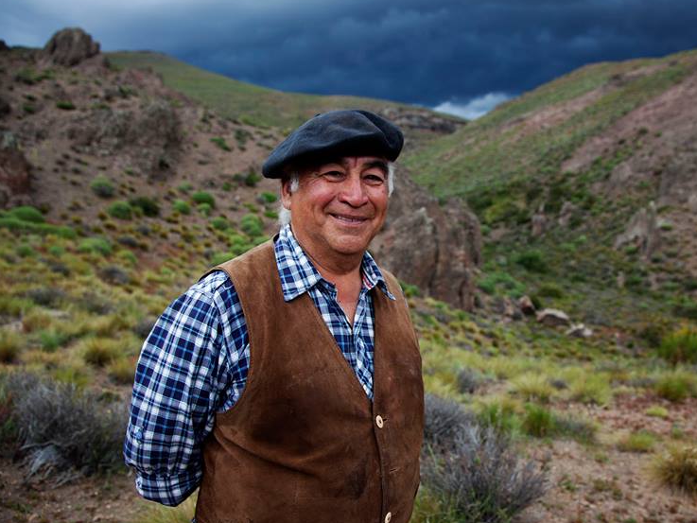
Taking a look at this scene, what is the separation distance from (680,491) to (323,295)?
16.1ft

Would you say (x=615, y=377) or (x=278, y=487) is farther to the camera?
(x=615, y=377)

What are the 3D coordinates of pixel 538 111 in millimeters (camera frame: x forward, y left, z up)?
(62697, -26194, 20638)

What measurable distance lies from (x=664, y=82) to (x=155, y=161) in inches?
2127

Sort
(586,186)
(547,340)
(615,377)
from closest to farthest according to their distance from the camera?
(615,377), (547,340), (586,186)

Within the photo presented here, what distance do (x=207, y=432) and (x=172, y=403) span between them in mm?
218

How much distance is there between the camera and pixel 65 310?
30.0 feet

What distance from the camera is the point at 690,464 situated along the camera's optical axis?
14.7 feet

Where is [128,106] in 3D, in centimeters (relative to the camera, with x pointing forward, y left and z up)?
(2768, 1224, 866)

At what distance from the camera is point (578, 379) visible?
8.52 metres

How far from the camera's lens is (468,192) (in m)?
45.7

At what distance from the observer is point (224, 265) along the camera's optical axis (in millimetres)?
1674

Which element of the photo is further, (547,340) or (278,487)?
(547,340)

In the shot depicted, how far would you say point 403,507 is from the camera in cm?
188

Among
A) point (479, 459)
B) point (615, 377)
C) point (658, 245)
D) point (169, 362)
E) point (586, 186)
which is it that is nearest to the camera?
point (169, 362)

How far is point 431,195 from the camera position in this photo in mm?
23185

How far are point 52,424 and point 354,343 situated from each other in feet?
12.7

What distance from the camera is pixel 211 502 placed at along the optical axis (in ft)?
5.68

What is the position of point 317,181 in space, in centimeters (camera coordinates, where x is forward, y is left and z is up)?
(182, 11, 31)

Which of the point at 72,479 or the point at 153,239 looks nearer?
the point at 72,479

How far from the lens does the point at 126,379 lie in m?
6.35

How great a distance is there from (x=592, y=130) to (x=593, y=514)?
5041 cm

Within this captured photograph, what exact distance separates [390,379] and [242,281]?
663mm
